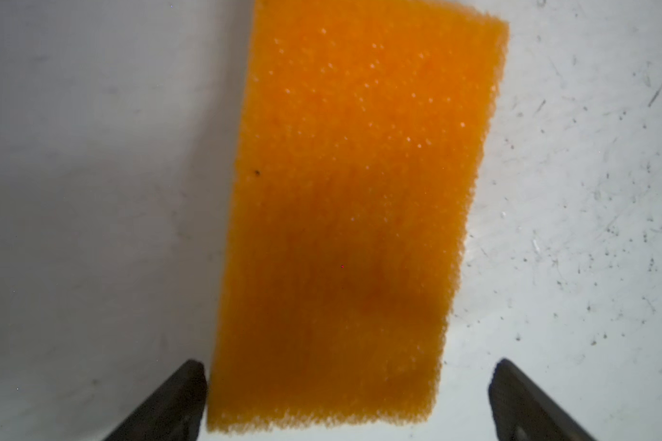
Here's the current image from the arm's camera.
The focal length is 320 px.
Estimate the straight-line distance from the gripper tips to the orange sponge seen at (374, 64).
85 millimetres
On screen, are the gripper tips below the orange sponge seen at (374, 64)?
yes
